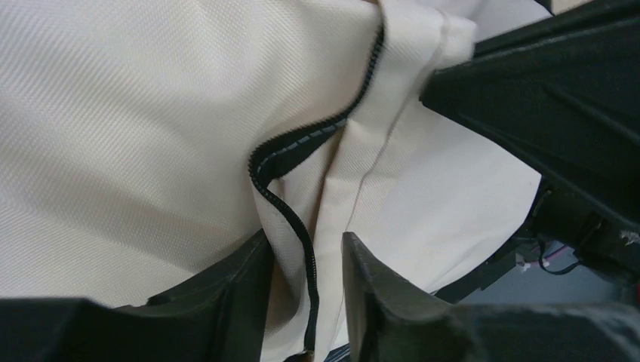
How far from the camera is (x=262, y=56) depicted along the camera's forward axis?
4.25 inches

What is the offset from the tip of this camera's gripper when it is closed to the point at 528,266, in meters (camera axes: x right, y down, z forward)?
(0.305, 0.098, 0.321)

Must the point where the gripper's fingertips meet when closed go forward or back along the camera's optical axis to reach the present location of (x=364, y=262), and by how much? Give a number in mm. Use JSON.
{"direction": "back", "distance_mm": 47}

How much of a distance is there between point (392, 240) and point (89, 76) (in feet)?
0.51

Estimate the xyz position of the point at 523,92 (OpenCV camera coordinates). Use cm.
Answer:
(6.2, -2.8, 10.0)

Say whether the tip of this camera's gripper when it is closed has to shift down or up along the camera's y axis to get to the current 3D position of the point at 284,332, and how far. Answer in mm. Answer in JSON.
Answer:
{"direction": "down", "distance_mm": 52}

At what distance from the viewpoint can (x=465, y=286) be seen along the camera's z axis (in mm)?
419

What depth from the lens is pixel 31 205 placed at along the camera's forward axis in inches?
4.15

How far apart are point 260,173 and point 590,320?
0.335ft

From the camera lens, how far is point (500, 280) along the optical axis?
1.478 ft

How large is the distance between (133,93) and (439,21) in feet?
0.33

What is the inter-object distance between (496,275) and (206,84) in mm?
462

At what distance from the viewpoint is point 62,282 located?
12.0 cm

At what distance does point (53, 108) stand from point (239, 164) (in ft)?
0.19

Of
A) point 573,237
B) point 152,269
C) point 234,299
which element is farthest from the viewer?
point 573,237

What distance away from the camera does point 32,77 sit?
0.09 metres

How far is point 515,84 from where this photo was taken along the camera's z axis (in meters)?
0.10

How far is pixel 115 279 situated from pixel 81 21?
0.09 m

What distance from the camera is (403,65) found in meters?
0.11

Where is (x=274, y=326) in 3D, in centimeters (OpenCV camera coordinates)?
(-2.4, 7.1, 15.9)

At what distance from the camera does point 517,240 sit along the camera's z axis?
433mm

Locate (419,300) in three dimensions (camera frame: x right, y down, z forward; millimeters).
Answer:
(21, 26, 73)

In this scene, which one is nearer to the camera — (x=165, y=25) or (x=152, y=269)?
(x=165, y=25)

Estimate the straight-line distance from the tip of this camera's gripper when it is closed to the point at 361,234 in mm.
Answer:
30

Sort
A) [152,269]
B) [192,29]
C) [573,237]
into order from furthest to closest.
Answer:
[573,237] → [152,269] → [192,29]

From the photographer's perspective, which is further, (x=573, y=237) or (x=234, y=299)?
(x=573, y=237)

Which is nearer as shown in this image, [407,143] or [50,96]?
[50,96]
